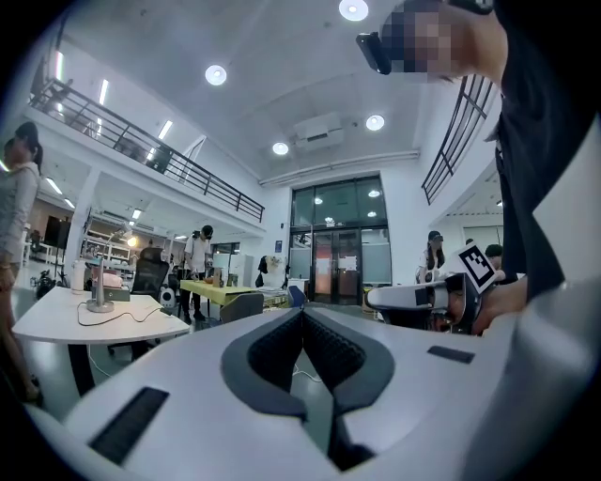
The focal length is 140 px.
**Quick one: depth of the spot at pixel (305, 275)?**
It's 4861 mm away.

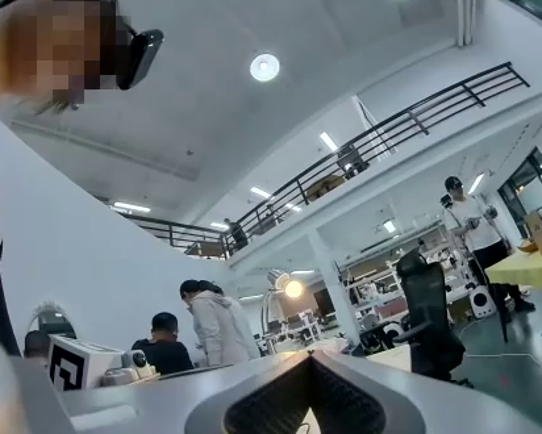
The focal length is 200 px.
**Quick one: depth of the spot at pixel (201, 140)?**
It's 5026 mm away.

